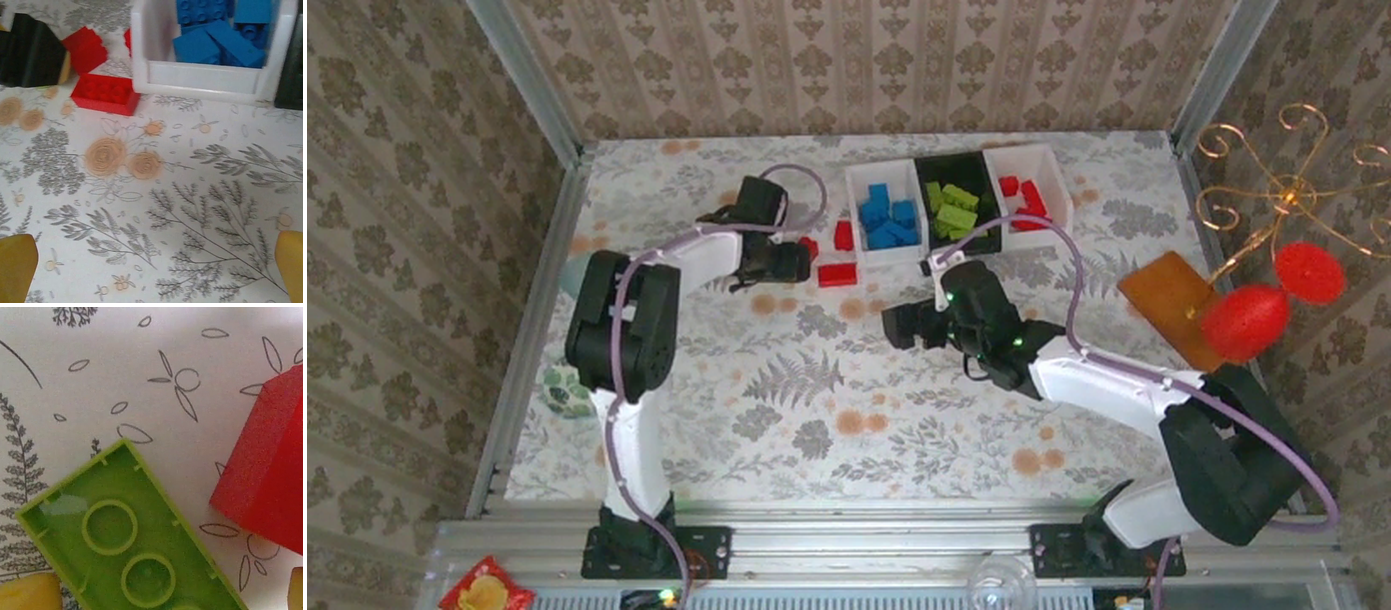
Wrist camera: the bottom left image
Query: how far is the hand from the upturned green lego at (147, 581) at the finger tips
In meters, please. No need to be exact. Reply in plain English.
Result: The gap between the jaw tips and the upturned green lego at (147, 581) is about 0.01 m.
